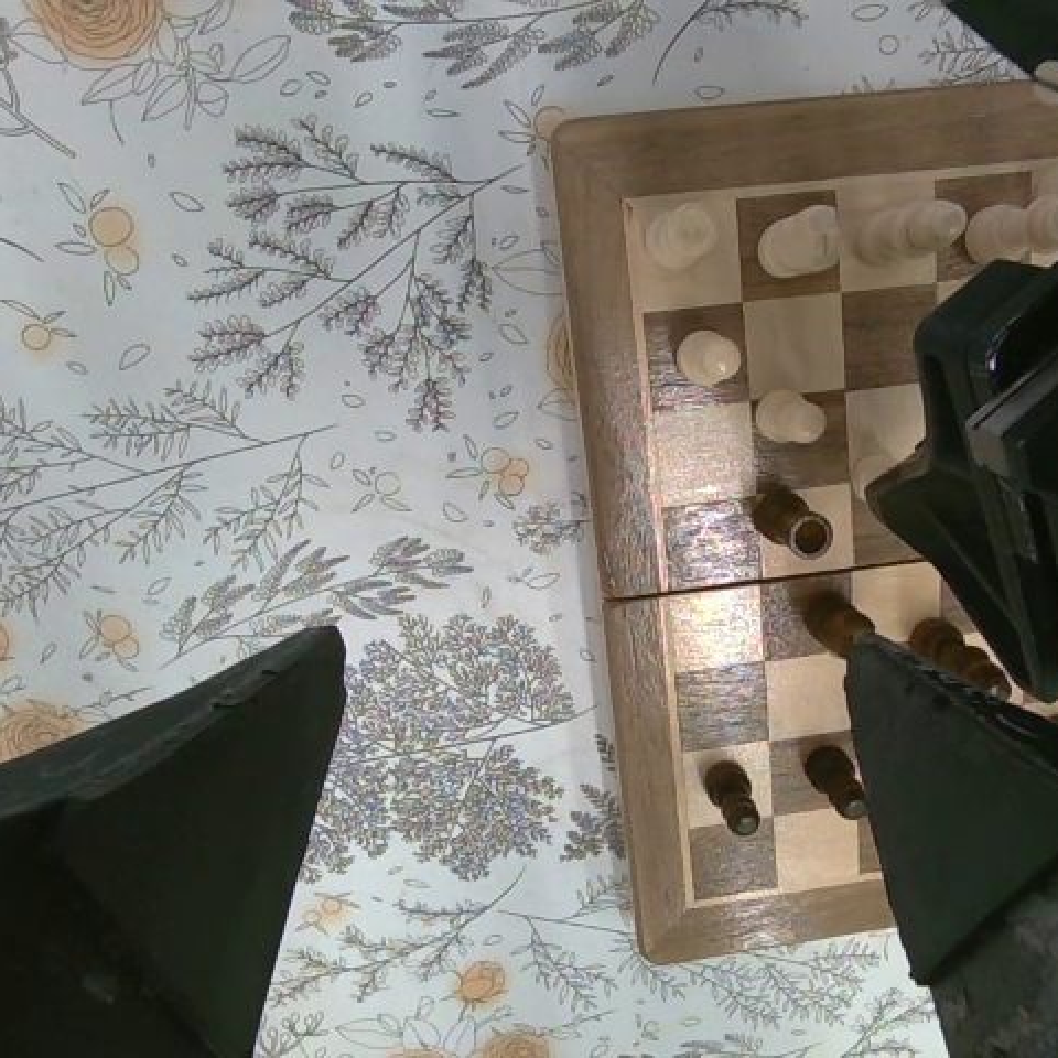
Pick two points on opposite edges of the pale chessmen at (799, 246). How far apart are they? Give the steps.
Real size ≈ 1.6 cm
Endpoints: (793, 214), (805, 275)
Size in the image = √((805 − 793)² + (275 − 214)²) = 62 px
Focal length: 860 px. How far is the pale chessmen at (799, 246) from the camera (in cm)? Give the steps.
Distance = focal length × real size / size in the image = 860 × 1.6 / 62 = 22.2 cm
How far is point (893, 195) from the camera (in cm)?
25.7
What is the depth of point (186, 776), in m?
0.093
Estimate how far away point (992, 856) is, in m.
0.093
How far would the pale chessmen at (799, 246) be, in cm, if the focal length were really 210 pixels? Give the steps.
Distance = focal length × real size / size in the image = 210 × 1.6 / 62 = 5.4 cm
